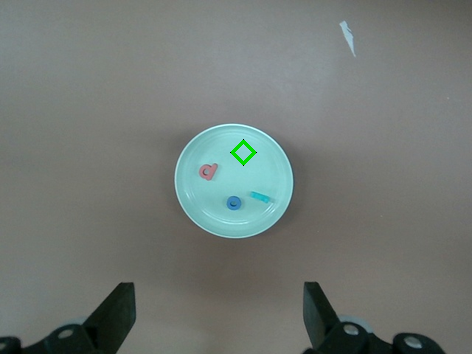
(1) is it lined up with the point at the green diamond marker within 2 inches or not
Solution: No.
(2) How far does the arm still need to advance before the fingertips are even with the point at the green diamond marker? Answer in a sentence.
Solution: Along where the gripper points, the separation between its tips and the point at the green diamond marker is 12.9 inches.
